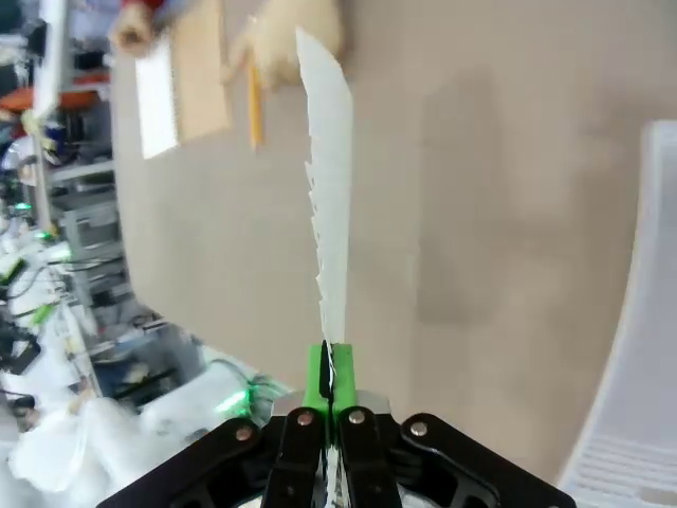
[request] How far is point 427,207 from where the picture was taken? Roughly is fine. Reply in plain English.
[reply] 336 millimetres, roughly.
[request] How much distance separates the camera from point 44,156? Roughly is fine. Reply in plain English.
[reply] The depth is 1611 millimetres.
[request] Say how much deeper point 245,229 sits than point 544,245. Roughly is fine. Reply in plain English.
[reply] Point 245,229 sits 231 millimetres further back.
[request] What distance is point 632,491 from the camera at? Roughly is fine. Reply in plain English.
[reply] The camera is 252 millimetres from point 632,491.
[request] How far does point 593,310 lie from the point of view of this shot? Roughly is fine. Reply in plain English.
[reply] About 263 millimetres from the camera.
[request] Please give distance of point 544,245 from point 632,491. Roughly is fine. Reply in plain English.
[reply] Around 278 millimetres.
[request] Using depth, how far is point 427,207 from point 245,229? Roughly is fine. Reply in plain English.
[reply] Close to 268 millimetres.
